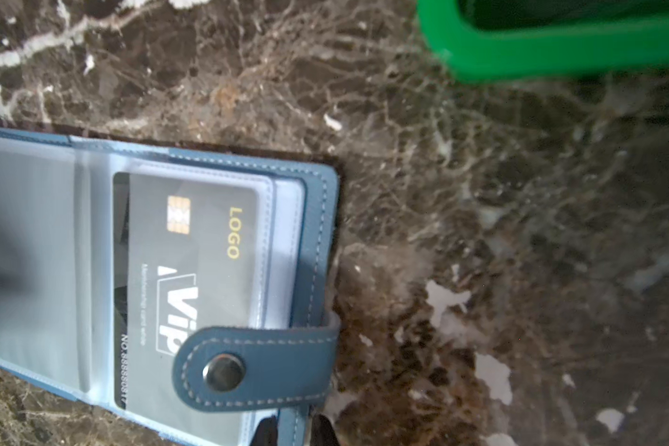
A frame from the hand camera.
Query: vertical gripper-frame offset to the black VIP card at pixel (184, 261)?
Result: Up 3.7 cm.
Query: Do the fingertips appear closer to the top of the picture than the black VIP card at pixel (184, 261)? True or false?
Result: False.
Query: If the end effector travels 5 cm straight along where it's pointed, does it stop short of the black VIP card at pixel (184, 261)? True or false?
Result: False.
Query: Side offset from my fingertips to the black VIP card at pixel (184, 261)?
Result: Left 3.4 cm.
